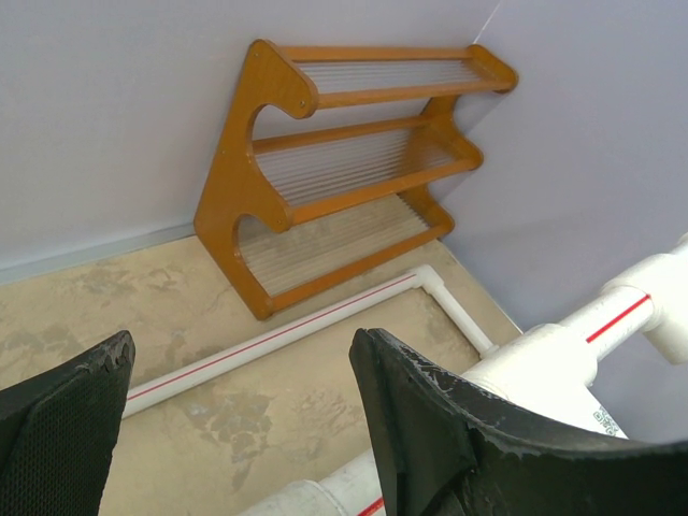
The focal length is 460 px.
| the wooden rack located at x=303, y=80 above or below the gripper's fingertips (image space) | Above |
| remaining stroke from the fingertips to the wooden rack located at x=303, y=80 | 359 mm |
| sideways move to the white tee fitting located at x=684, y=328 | 235 mm right |
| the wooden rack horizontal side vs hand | Right |
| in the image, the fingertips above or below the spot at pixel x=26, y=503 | Above |
